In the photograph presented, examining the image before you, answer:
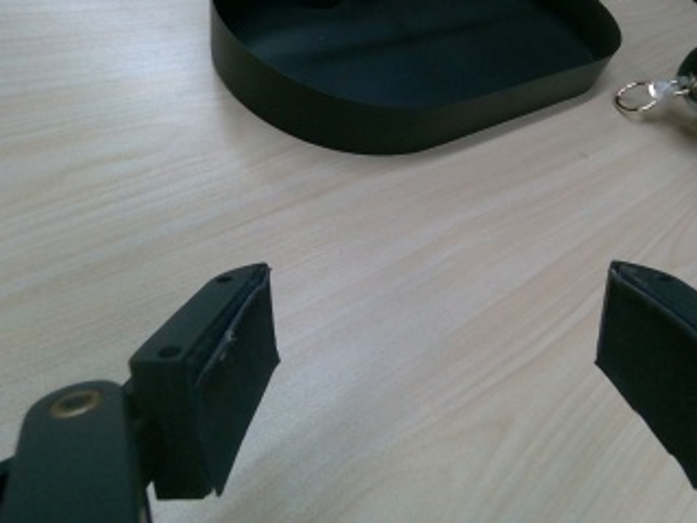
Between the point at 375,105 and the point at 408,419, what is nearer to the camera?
the point at 408,419

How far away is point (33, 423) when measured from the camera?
0.064m

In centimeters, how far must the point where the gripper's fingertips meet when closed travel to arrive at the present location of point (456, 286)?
8.8

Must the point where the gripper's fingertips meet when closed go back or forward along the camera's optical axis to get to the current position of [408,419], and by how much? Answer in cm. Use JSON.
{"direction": "forward", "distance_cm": 4.8}

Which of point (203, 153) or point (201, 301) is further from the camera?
point (203, 153)

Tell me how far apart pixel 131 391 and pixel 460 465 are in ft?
0.390

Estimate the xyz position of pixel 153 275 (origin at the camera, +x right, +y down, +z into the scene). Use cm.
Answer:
(-6.8, 0.5, 17.3)

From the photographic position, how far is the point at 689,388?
6.9cm

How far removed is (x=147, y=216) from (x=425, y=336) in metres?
0.115

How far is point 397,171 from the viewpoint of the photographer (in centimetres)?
22.9

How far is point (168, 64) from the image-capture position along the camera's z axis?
240 mm

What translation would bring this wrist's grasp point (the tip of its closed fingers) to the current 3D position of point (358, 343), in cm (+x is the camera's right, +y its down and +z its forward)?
(-1.6, 2.2, 6.1)

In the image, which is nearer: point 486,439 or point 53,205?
point 486,439

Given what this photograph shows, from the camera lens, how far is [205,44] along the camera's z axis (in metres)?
0.254

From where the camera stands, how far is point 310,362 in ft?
0.542

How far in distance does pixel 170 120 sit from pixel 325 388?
0.456ft

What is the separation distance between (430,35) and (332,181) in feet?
0.517

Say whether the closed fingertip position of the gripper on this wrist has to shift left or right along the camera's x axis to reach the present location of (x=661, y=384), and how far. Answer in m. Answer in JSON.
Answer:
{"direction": "right", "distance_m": 0.033}

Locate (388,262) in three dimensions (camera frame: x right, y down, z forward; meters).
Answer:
(0.017, 0.000, 0.197)

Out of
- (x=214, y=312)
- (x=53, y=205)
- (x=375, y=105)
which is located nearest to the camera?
(x=214, y=312)

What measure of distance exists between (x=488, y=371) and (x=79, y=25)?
251 millimetres

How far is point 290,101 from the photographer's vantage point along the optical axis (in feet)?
0.701

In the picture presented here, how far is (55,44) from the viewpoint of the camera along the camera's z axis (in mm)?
231

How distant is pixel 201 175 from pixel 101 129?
4.6cm

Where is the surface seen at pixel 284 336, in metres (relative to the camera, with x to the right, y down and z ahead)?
(-0.022, 0.026, 0.169)

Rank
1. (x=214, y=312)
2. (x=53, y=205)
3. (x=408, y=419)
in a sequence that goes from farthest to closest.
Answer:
(x=53, y=205)
(x=408, y=419)
(x=214, y=312)

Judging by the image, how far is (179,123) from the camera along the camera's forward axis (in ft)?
0.715
